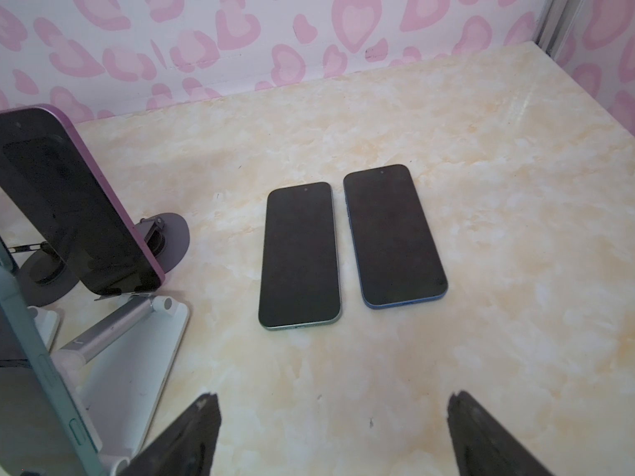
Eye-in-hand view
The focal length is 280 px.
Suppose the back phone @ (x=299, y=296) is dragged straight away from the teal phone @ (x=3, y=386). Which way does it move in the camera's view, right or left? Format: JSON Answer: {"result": "right"}
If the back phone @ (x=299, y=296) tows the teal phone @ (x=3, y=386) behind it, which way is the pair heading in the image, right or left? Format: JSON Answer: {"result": "right"}
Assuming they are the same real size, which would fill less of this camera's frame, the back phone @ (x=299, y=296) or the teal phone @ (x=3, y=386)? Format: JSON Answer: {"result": "the back phone"}
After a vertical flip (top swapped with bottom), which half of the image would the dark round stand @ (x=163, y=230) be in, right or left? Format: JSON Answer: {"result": "left"}
